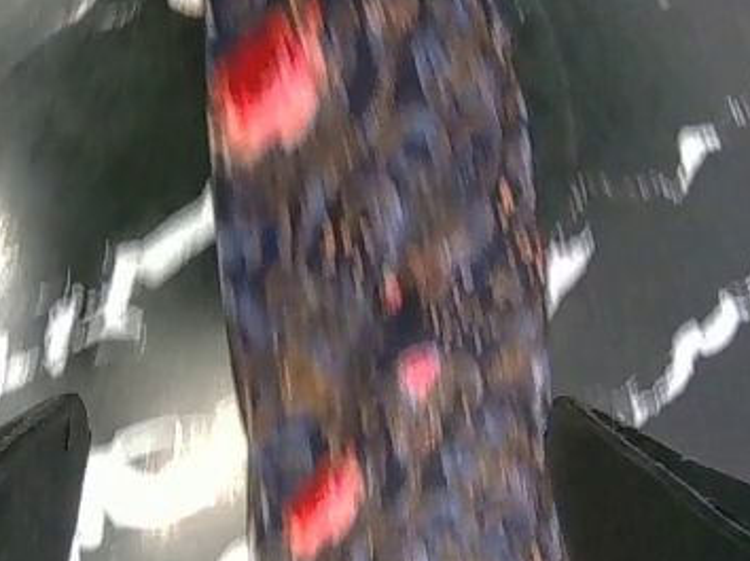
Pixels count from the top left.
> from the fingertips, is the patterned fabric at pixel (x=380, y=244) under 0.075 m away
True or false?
True.
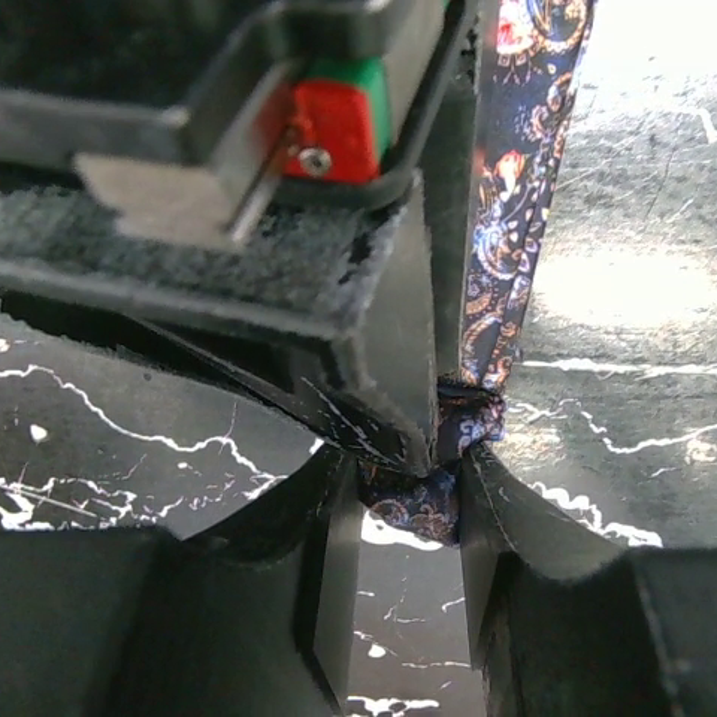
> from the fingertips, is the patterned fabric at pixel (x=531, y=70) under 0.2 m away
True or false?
True.
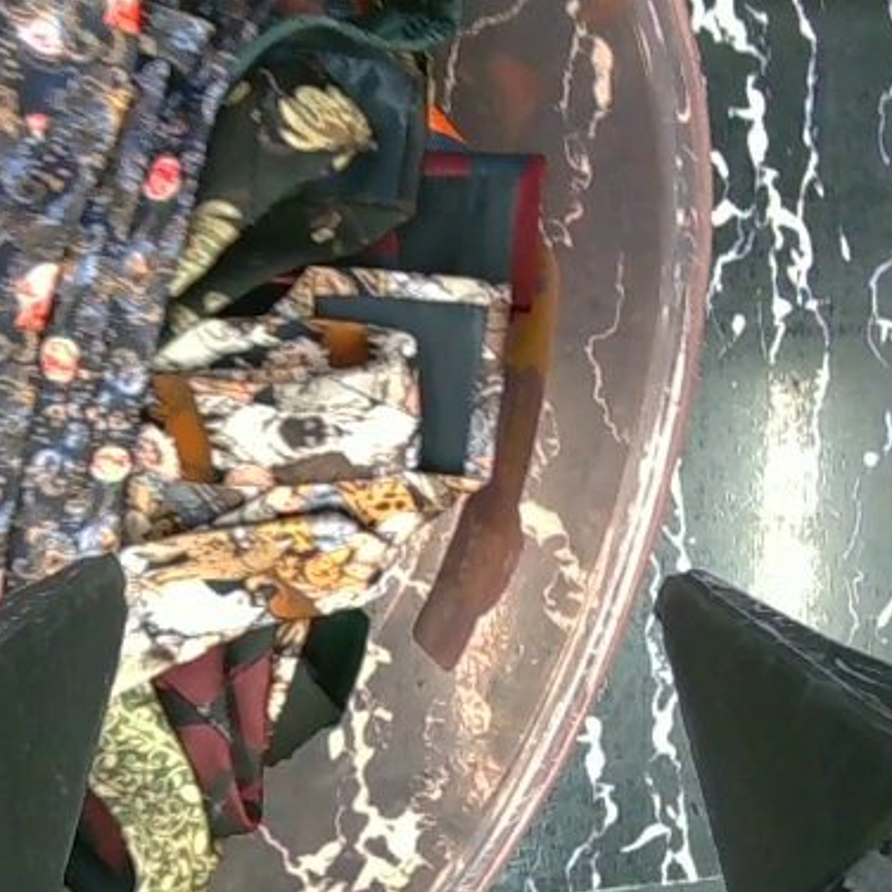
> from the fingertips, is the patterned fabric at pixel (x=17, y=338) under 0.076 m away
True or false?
False.
